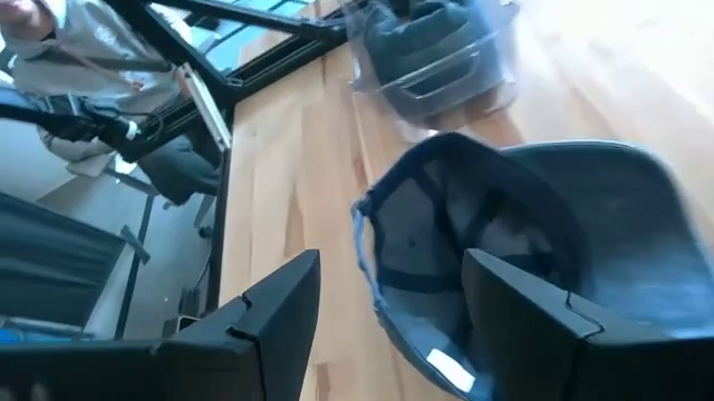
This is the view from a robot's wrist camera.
Out of the point at <538, 378> and the point at <40, 184>, the one further from the camera is the point at <40, 184>.
distance from the point at <297, 358> to the point at <115, 205> is roughly 310.7 centimeters
Out of the point at <115, 205> and the point at <435, 349>, the one further from the camera is the point at <115, 205>.
Of the point at <395, 139> and the point at <97, 292>, the one in front from the camera's view is the point at <395, 139>.
The distance between the lens and the point at <297, 358> is 8.0 centimeters.
